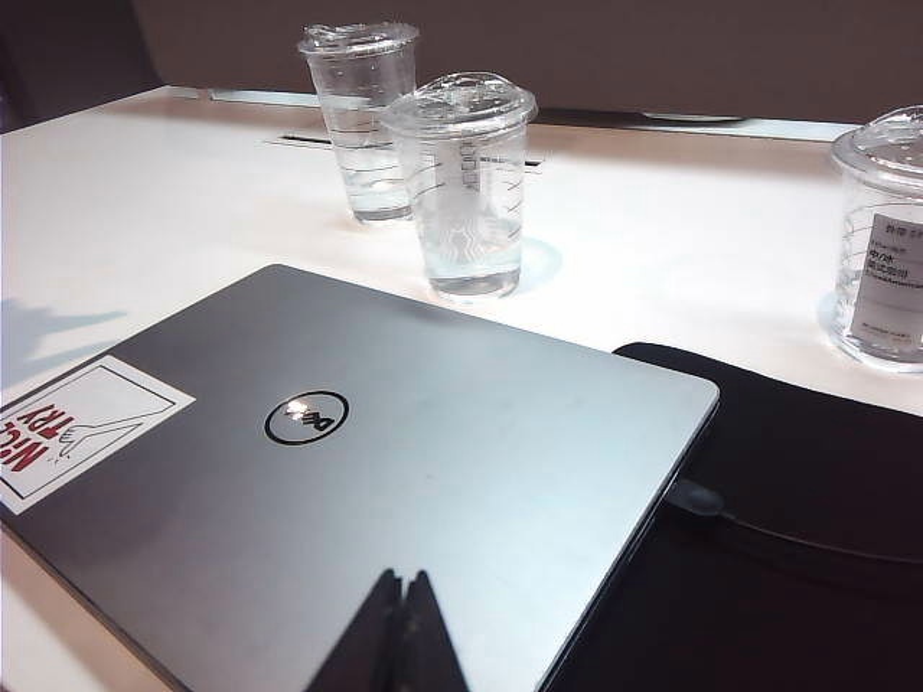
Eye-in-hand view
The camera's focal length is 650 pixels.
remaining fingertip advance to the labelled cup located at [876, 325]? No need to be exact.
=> Ignoring sideways offset, the labelled cup located at [876, 325] is ahead of the fingertips along the tool axis by 0.23 metres.
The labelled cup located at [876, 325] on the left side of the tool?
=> nope
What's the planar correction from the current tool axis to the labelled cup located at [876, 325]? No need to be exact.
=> The alignment correction needed for the labelled cup located at [876, 325] in the tool frame is 0.21 metres right and 0.08 metres down.
